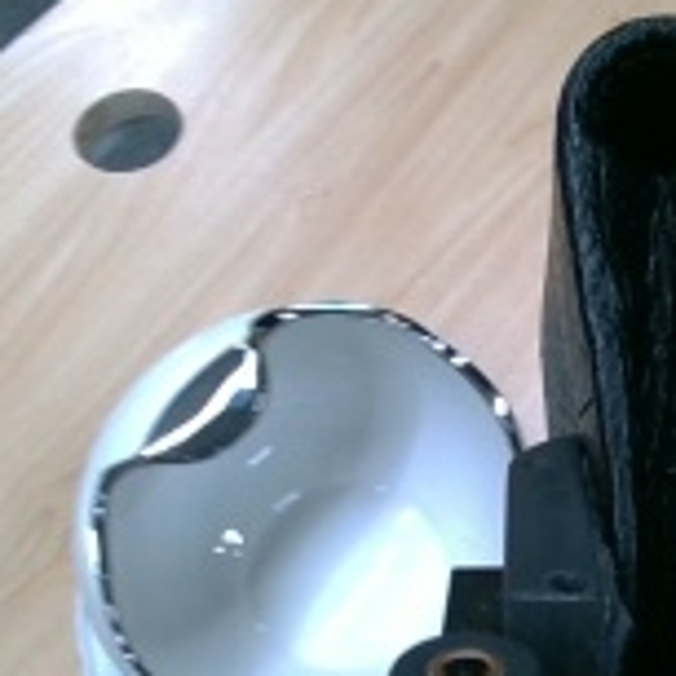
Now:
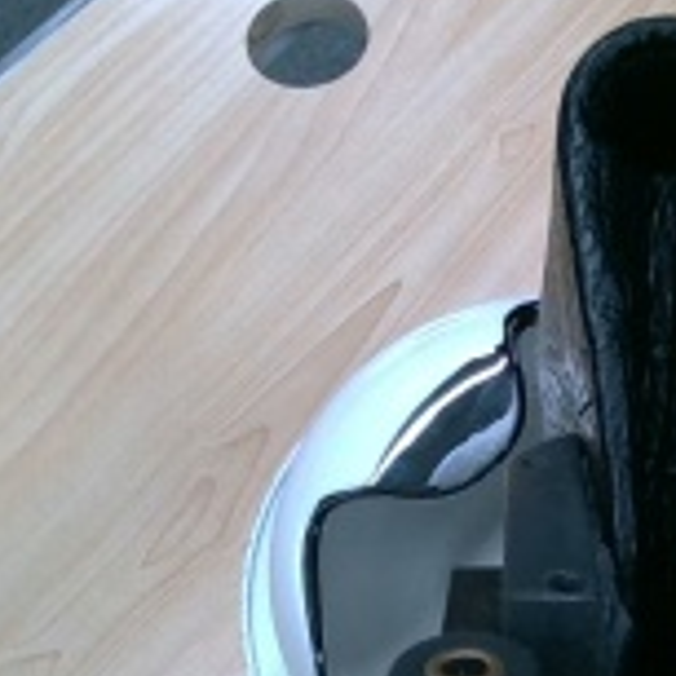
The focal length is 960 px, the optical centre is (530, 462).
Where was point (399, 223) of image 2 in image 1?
[213, 278]
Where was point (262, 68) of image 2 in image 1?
[91, 158]
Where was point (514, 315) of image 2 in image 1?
[262, 320]
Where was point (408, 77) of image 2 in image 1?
[218, 157]
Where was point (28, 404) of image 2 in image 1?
out of view
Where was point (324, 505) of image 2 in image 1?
[106, 477]
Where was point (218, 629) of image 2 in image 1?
[59, 636]
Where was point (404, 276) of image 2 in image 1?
[219, 322]
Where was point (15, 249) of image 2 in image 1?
out of view
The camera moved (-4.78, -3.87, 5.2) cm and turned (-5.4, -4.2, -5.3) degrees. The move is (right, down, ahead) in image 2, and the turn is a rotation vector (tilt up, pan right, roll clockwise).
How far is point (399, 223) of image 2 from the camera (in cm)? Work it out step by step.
In image 1: (213, 278)
Lens distortion: small
Corrected for the turn = (213, 278) rotated by (5.4, 4.2, 5.3) degrees = (305, 161)
Disparity in x = 305 - 399 = -94 px
Pixels from centre = 305 - 530 = -225 px
Depth = (focal length * move right - pixels from centre * move ahead) / disparity = (960 * (-4.78) - (-225) * 5.2) / (-94) = (-4588.8 - (-1170)) / (-94) = -3418.8 / (-94) = 36.4 cm
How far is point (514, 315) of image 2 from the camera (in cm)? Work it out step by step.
In image 1: (262, 320)
Lens distortion: small
Corrected for the turn = (262, 320) rotated by (5.4, 4.2, 5.3) degrees = (350, 208)
Disparity in x = 350 - 514 = -164 px
Pixels from centre = 350 - 530 = -180 px
Depth = (focal length * move right - pixels from centre * move ahead) / disparity = (960 * (-4.78) - (-180) * 5.2) / (-164) = (-4588.8 - (-936)) / (-164) = -3652.8 / (-164) = 22.3 cm
